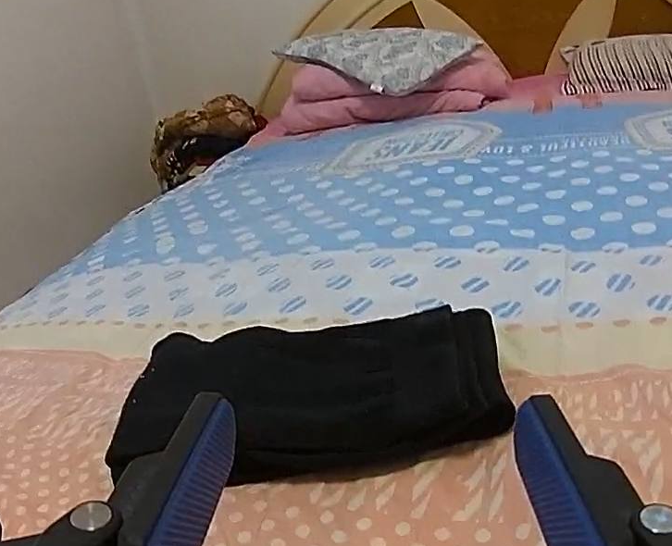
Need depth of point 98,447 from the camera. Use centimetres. 43.8
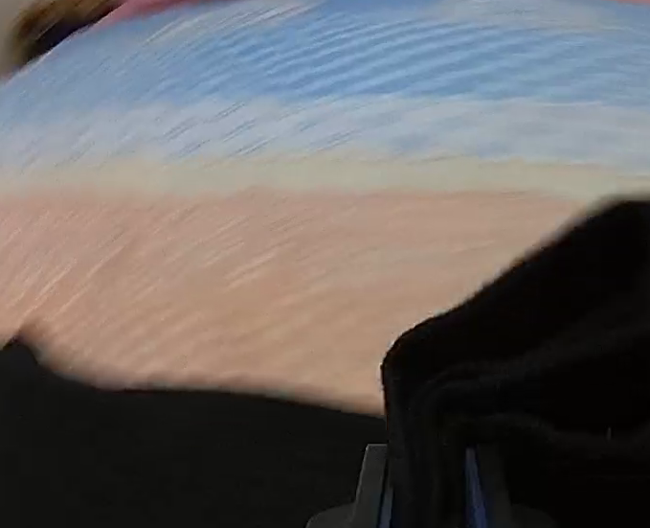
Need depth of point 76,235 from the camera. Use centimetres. 47.7
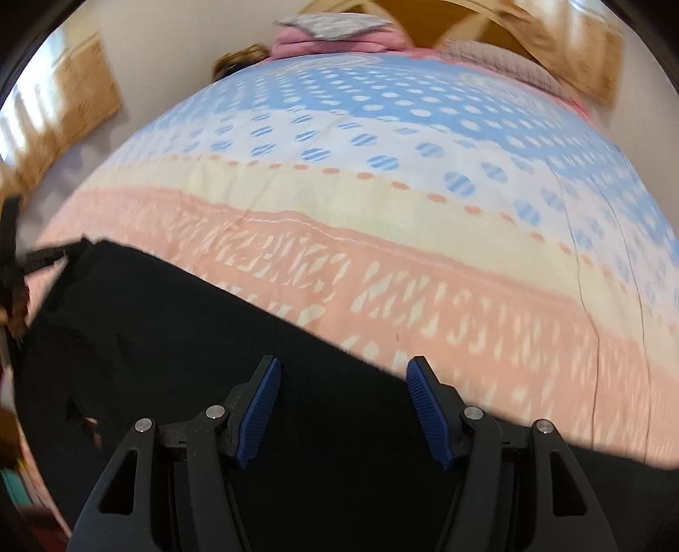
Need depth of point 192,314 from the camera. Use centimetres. 15.6
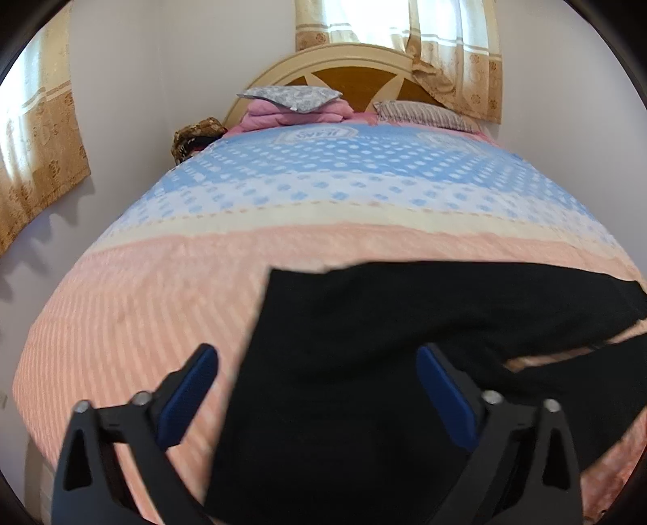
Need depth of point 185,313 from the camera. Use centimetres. 25.1
